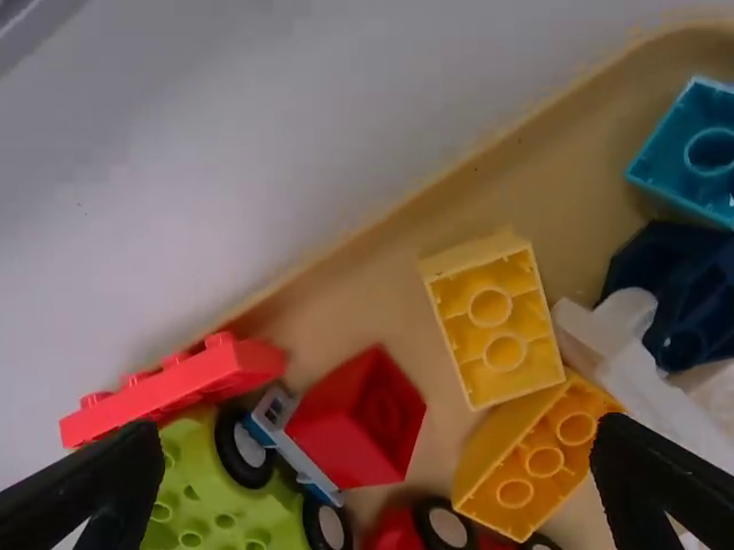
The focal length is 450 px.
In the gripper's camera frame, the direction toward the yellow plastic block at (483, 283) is up.
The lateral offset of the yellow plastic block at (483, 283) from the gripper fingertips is 3.1 cm right.
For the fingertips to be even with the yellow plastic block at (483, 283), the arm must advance 4.8 cm.
